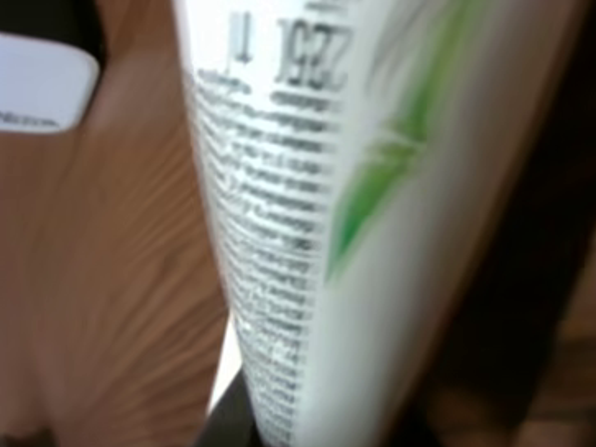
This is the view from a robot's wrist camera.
In this image, the depth of the spot at pixel (x=43, y=212) is roughly 16.1 in.
Between the spot at pixel (x=296, y=45) and the spot at pixel (x=183, y=439), the greater distance from the camera belongs to the spot at pixel (x=183, y=439).
The camera is separated from the spot at pixel (x=107, y=360) by 12.5 in.
The camera sees the spot at pixel (x=25, y=171) at a depth of 17.3 in.
